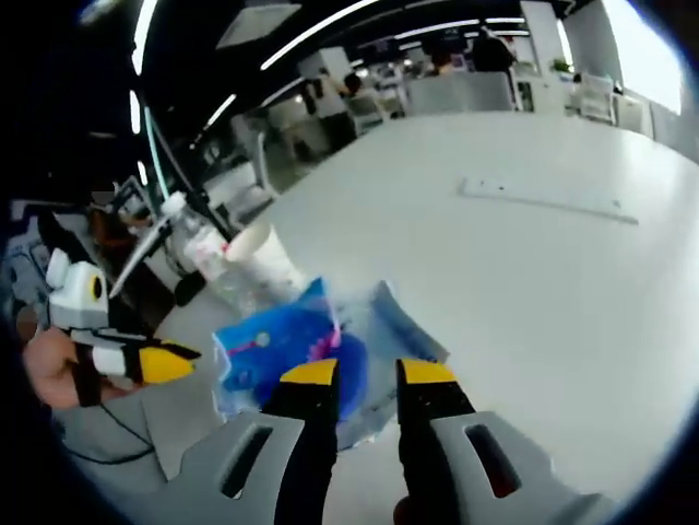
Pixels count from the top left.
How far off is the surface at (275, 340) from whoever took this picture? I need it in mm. 194 mm
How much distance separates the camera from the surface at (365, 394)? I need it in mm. 148 mm
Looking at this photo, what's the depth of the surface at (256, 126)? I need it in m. 3.58 m
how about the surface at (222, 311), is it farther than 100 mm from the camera Yes
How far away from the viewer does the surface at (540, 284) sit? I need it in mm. 162 mm
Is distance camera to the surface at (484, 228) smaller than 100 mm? No
